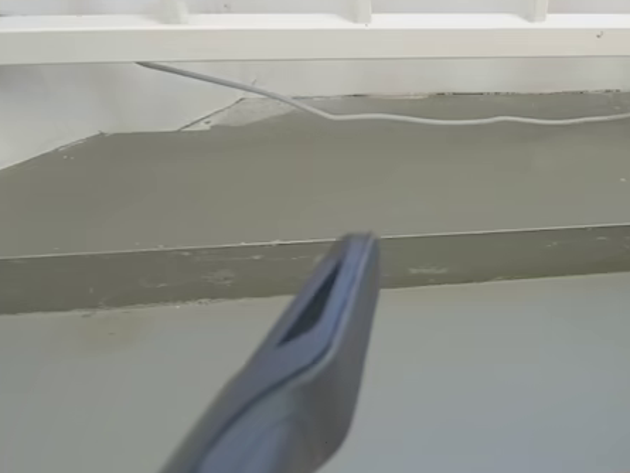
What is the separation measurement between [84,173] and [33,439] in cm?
32.5

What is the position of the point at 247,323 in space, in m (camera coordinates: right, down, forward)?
(-0.068, 0.092, 0.775)

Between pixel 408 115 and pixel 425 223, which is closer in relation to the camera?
pixel 425 223

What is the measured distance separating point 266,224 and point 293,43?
19.7cm

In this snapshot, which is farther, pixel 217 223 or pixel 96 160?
pixel 96 160

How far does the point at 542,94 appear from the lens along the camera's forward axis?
98.5 centimetres

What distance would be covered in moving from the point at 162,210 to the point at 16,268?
0.490 feet

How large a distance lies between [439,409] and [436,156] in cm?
34.3

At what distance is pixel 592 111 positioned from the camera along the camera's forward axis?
0.936m

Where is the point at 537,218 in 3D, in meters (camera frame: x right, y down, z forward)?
(0.249, -0.020, 0.752)

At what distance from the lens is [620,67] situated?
983 millimetres

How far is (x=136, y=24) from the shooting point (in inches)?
30.08

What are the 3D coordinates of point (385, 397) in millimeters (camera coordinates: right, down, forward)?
(69, 156, 679)

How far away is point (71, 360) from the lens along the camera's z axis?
0.766 meters

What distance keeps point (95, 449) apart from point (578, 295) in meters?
0.506

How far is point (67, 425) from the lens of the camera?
2.306 ft

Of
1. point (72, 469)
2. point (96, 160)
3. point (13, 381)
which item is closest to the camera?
point (72, 469)

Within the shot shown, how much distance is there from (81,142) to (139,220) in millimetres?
201

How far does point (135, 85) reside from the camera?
94.7cm

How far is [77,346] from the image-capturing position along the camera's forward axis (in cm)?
78.0

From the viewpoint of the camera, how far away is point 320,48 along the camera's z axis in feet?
2.477

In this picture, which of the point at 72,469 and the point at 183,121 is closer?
the point at 72,469

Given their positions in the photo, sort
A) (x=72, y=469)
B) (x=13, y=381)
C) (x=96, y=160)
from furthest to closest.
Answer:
1. (x=96, y=160)
2. (x=13, y=381)
3. (x=72, y=469)
